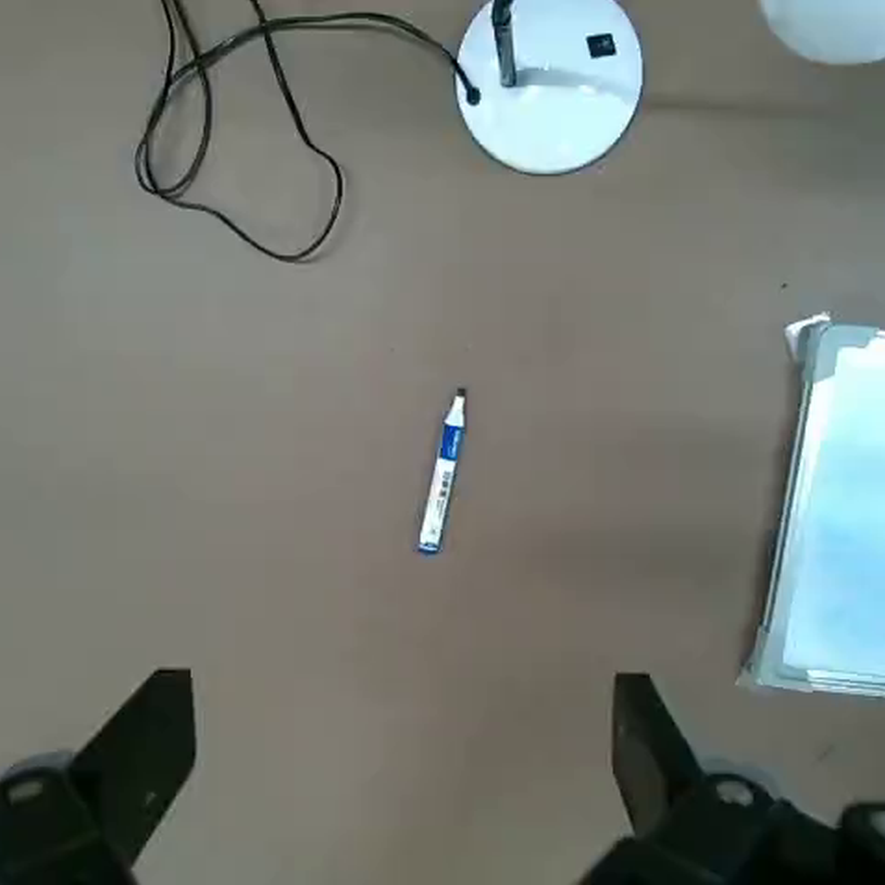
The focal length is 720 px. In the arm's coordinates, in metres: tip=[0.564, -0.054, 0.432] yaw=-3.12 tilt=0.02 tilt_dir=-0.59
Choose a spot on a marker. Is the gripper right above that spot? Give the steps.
Marker: pixel (452, 426)
Where the gripper would land: (453, 453)
Error right in the picture ≈ -0.001 m
Error up in the picture ≈ 0.021 m
Picture right, in the arm's axes = (cos(yaw), sin(yaw)) = (cos(-3.12), sin(-3.12)) = (-1.000, -0.022)
Picture up, in the arm's axes = (-sin(yaw), cos(yaw)) = (0.022, -1.000)
Move = error right × picture right + error up × picture up = -0.001 × (-1.000, -0.022) + 0.021 × (0.022, -1.000) = (0.001, -0.021) m
Target = tip + move = (0.564, -0.054) + (0.001, -0.021) = (0.565, -0.075) m
Length of the move = √(0.001² + (-0.021)²) = 0.021 m
Lined up (within 0.02 m)? 0.021 ≥ 0.02, so no
